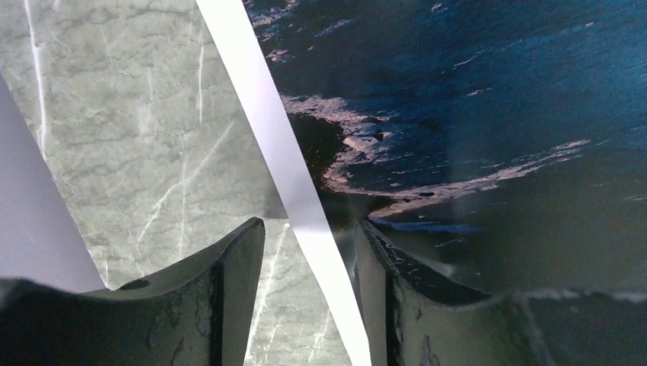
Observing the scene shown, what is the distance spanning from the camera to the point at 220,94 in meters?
0.136

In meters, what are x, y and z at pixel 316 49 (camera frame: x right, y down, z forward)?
(-0.002, -0.049, 0.119)

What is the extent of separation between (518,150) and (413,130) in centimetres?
3.9

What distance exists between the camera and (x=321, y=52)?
0.119 meters

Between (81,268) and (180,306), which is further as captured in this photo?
(81,268)

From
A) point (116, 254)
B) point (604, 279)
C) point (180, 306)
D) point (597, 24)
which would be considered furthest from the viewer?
point (116, 254)

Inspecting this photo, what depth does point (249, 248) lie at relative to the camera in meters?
0.118

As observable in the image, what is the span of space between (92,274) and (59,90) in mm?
113

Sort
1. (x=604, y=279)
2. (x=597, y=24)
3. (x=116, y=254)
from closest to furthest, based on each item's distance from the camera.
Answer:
(x=597, y=24) < (x=604, y=279) < (x=116, y=254)

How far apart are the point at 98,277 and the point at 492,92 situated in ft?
0.764

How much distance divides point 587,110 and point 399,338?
10.4 centimetres

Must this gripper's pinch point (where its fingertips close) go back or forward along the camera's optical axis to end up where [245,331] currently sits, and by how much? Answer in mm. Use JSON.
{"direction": "back", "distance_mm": 35}

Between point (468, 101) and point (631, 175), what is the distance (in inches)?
2.58

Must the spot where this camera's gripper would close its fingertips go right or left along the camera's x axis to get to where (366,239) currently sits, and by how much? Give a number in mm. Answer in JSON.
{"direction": "right", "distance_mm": 21}

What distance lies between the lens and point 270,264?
17.1 cm

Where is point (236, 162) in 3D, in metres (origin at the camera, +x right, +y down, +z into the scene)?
(-0.039, -0.010, 0.148)

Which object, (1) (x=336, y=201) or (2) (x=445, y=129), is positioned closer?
(2) (x=445, y=129)

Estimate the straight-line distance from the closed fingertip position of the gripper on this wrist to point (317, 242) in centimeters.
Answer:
1.5

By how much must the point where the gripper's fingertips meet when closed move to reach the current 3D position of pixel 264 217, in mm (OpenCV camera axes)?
(-22, -2, 9)

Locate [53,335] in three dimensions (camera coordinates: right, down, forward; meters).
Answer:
(-0.031, 0.017, 0.037)

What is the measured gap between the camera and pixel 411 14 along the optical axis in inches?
4.27

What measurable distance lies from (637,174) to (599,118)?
0.027 meters

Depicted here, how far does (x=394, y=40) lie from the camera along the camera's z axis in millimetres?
113

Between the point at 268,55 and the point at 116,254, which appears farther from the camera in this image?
the point at 116,254

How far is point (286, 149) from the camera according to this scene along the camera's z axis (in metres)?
0.140

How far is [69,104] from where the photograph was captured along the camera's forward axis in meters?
0.149

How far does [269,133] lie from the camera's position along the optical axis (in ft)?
0.454
